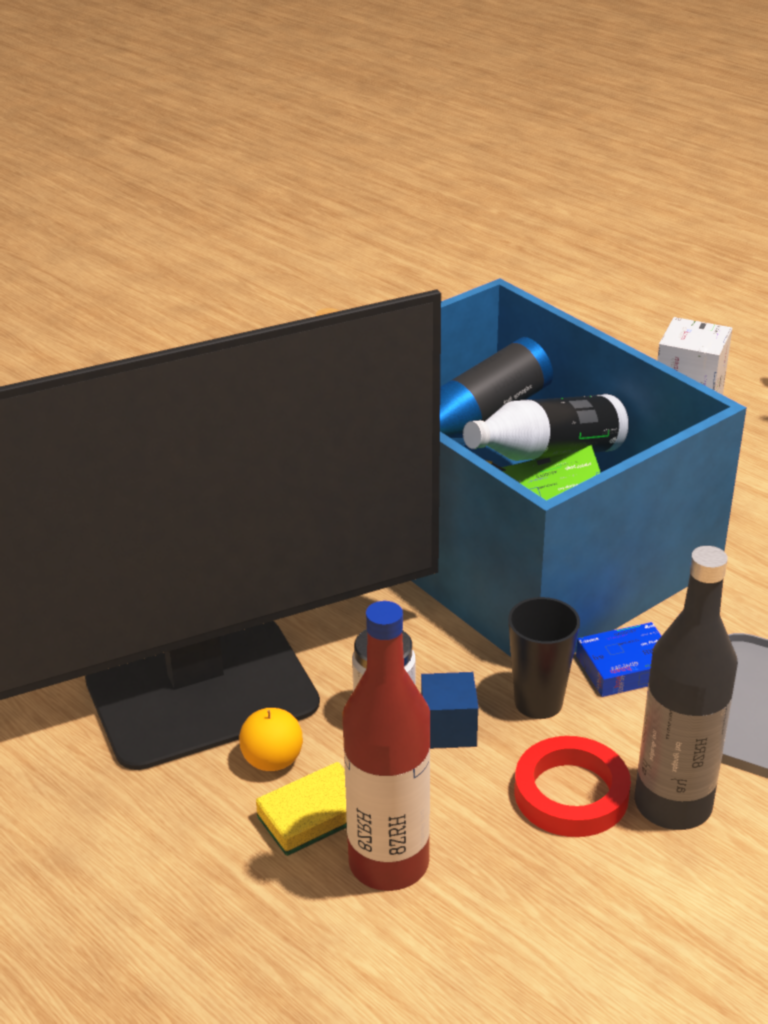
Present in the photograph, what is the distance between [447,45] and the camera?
3231 millimetres

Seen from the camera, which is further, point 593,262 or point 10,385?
point 593,262

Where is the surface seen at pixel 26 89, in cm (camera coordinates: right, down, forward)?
(-74.3, -87.8, 304.6)

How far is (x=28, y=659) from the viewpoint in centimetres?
143.8

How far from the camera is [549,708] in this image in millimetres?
1514

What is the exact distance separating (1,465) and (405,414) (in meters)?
0.400

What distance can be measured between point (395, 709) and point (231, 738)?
32.2cm

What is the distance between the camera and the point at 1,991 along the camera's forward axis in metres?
1.263

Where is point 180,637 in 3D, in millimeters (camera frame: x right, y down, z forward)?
(-209, 129, 1503)

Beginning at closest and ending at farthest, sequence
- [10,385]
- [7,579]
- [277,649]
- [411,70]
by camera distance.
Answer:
[10,385]
[7,579]
[277,649]
[411,70]

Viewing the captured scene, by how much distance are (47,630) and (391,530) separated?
0.368 m

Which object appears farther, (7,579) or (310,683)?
(310,683)

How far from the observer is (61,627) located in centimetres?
143.3

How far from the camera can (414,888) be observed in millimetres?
1347

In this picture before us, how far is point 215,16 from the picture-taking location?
11.218 feet

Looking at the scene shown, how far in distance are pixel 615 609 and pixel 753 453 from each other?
41.8 centimetres

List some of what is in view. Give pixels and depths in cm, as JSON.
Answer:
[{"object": "block", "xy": [451, 709], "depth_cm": 146.0}]

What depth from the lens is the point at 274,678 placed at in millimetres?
1564
